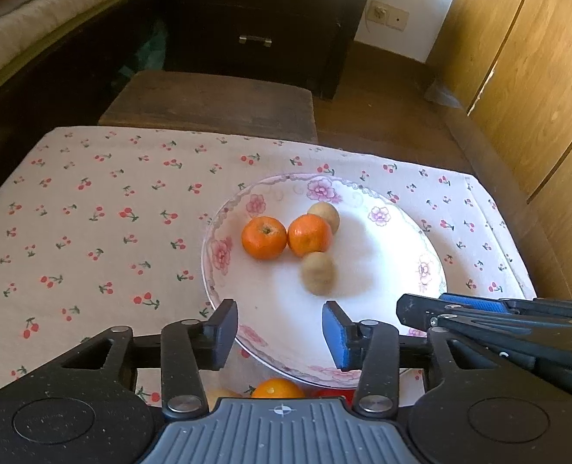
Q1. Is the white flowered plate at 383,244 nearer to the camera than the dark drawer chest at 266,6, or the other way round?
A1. the white flowered plate

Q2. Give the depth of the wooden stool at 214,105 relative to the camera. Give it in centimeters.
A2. 39.1cm

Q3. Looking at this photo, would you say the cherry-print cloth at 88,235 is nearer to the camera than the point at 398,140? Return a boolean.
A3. true

